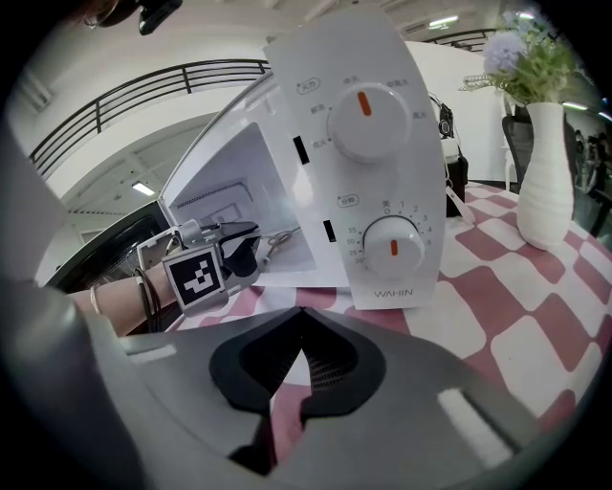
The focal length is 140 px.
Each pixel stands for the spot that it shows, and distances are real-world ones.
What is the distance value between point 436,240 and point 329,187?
8.6cm

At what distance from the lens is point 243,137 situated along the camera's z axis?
12.6 centimetres

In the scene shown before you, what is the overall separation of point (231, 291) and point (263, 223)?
15.15 inches

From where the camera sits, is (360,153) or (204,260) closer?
(360,153)

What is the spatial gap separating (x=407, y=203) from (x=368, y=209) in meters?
0.026

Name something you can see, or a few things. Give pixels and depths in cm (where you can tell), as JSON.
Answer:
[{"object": "white vase", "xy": [545, 173]}, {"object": "control panel", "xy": [368, 135], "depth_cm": 5.6}]

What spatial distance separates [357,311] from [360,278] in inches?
2.70

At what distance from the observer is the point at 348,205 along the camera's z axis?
9.4 centimetres

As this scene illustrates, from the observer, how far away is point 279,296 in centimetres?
23.6

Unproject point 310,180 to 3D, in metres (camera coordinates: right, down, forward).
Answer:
(0.004, -0.054, 0.124)

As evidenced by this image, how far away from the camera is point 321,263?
0.568ft

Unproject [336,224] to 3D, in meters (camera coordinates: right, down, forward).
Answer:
(0.022, -0.012, 0.105)

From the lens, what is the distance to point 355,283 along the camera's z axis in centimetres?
12.9

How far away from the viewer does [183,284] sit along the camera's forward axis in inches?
4.54

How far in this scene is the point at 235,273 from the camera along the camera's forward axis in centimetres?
18.2

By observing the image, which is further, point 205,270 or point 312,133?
point 205,270

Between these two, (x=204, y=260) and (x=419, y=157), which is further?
(x=204, y=260)

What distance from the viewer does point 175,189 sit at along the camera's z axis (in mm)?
197
